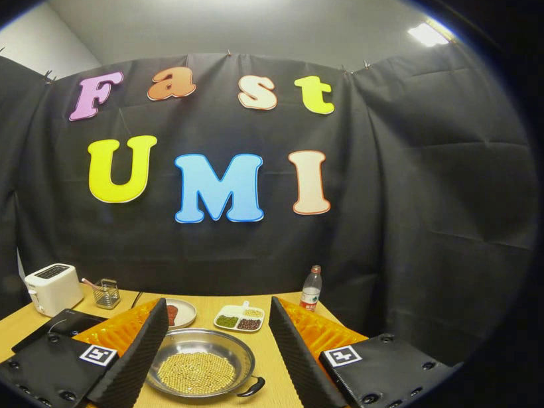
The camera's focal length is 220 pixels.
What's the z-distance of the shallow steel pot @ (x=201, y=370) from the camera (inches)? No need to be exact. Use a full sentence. The distance between the lens and the shallow steel pot @ (x=201, y=370) is 13 inches.
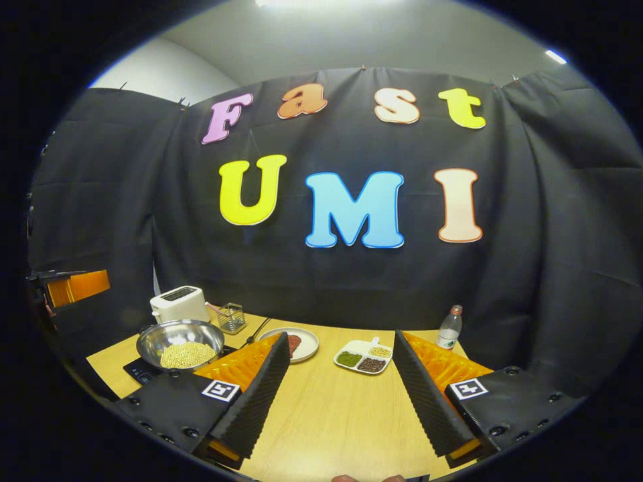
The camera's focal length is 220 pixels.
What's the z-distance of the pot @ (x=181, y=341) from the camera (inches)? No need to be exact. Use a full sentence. The distance between the lens and the pot @ (x=181, y=341) is 20 inches.
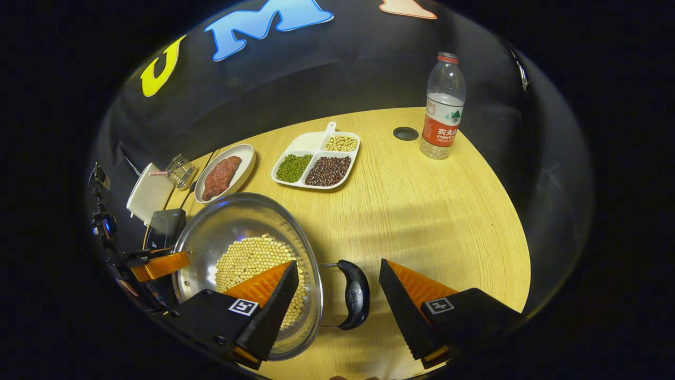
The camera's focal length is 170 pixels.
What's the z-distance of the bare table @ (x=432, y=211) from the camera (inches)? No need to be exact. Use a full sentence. The distance between the lens and the bare table @ (x=432, y=211) is 8 inches.
